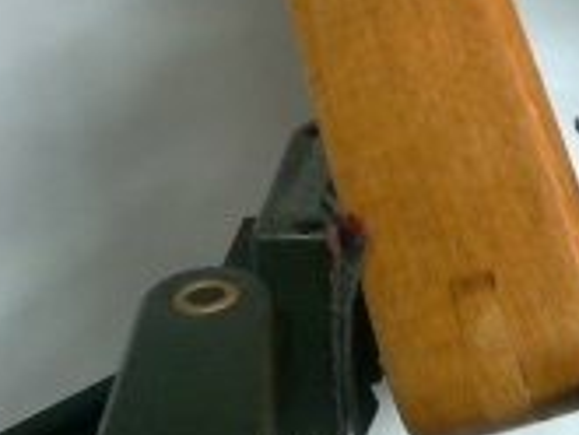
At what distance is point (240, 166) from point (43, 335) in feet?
0.183

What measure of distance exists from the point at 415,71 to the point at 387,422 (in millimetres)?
103

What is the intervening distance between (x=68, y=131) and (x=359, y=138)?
10.8 cm

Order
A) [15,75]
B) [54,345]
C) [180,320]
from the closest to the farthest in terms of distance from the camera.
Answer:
[180,320] → [54,345] → [15,75]

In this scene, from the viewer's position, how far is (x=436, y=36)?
81mm

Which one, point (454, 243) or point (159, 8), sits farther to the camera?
point (159, 8)

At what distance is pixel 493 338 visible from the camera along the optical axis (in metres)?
0.076

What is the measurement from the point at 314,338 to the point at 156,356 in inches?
0.71

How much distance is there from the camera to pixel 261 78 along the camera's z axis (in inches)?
7.68

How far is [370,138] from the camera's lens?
0.270ft

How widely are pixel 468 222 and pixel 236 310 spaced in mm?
25

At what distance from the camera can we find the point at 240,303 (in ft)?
0.239

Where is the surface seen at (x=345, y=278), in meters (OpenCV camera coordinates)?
(0.006, 0.006, 0.079)

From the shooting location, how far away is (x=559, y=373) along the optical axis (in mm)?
75

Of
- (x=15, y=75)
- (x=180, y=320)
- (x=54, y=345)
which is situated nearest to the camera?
(x=180, y=320)

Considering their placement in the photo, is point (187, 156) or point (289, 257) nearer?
point (289, 257)

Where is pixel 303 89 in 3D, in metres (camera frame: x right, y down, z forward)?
(0.004, -0.033, 0.198)

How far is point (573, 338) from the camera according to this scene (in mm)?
74

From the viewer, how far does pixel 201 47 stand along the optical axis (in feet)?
0.637

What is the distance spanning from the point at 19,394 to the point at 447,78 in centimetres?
10.6

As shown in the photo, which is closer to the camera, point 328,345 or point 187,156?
point 328,345

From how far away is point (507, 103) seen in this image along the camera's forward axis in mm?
78

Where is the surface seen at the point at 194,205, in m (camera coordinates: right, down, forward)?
(-0.020, -0.003, 0.175)
